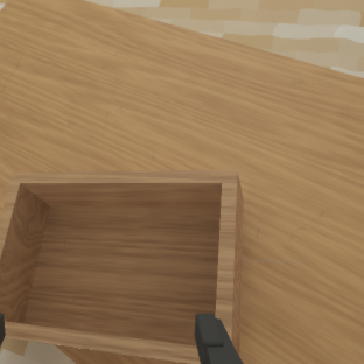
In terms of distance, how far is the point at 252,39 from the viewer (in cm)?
28.2

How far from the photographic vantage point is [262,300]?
212 mm

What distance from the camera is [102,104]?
0.28 meters

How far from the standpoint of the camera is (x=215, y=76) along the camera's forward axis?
0.27 meters

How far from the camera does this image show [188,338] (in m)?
0.21
